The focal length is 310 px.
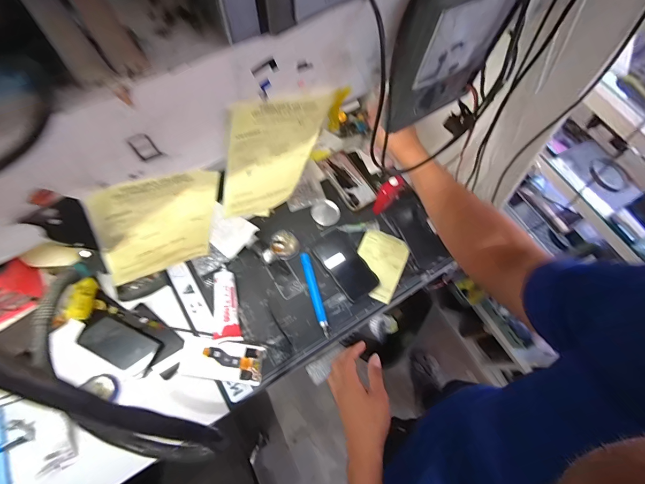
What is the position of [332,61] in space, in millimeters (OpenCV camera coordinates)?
(8, -150, 260)

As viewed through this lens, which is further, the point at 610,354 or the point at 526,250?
the point at 526,250

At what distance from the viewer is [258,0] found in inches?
7.19

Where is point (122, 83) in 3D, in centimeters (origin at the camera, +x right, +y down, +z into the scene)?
(-11.8, -9.4, 18.6)

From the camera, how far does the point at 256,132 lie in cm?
27.4

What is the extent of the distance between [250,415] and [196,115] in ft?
4.088

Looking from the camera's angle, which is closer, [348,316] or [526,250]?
[526,250]

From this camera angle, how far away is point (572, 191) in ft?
2.243

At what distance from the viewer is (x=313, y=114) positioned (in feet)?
0.956

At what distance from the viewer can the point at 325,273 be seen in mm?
687

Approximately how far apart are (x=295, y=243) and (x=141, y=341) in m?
0.362

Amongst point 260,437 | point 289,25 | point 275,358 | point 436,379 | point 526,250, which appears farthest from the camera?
point 436,379

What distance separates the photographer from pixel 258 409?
122.5 cm

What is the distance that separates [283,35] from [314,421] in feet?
4.400

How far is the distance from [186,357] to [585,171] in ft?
3.131

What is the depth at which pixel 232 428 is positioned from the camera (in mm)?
771

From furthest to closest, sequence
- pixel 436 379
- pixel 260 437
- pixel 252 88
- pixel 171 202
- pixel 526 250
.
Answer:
pixel 436 379 → pixel 260 437 → pixel 526 250 → pixel 171 202 → pixel 252 88

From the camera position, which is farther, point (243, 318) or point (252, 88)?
point (243, 318)

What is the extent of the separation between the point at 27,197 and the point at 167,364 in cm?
48.5

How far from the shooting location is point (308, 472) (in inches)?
45.68

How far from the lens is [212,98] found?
0.739ft

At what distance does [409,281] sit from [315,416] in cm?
85.4

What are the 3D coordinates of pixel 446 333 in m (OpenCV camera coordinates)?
(0.535, 0.395, 1.353)
